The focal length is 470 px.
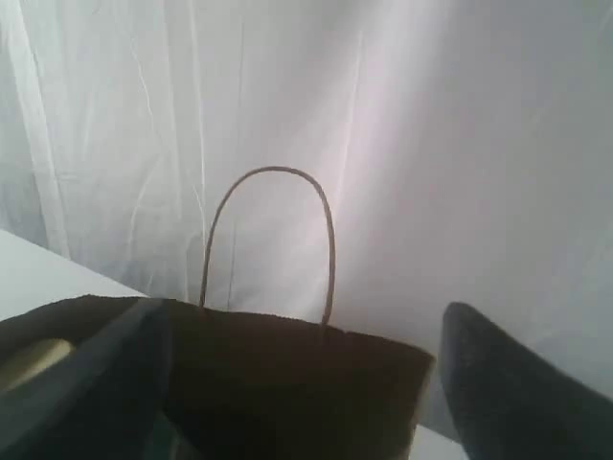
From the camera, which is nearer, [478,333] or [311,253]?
[478,333]

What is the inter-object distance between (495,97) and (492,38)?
53mm

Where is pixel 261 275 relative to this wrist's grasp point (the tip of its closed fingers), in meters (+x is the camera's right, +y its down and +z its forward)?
(-0.064, 0.066, 0.580)

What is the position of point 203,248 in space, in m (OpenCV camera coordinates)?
(-0.158, 0.060, 0.734)

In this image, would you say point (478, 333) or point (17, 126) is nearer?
point (478, 333)

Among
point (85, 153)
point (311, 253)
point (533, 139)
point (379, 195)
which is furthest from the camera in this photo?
point (85, 153)

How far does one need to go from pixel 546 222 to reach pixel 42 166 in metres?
0.801

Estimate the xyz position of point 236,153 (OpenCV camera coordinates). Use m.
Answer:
(-0.092, -0.075, 0.629)

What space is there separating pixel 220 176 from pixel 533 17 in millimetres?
419

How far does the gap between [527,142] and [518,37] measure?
0.313 feet

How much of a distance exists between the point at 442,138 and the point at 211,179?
33.2cm

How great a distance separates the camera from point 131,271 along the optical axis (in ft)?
2.767

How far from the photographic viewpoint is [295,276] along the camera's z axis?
26.11 inches

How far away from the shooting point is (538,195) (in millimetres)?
465

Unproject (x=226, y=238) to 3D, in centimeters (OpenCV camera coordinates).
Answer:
(-11.8, 4.2, 70.4)

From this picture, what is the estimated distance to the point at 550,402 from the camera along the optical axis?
0.075 m

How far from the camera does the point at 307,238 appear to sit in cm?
62.9

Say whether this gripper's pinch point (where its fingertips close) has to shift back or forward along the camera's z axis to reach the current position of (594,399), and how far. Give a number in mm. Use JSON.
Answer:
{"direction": "back", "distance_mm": 43}

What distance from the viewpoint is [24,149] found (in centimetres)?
84.7

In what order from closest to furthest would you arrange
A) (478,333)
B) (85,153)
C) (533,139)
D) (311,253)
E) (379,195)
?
1. (478,333)
2. (533,139)
3. (379,195)
4. (311,253)
5. (85,153)

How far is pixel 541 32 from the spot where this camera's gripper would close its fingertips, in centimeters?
40.0

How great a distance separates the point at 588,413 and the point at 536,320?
0.501 meters

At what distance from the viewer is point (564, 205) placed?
45.8 centimetres

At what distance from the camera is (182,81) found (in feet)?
2.024

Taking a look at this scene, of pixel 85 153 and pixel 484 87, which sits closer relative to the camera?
pixel 484 87

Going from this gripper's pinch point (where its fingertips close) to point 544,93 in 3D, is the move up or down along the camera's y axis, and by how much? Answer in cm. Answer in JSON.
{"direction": "up", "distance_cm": 13.6}

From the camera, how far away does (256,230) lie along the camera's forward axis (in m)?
0.672
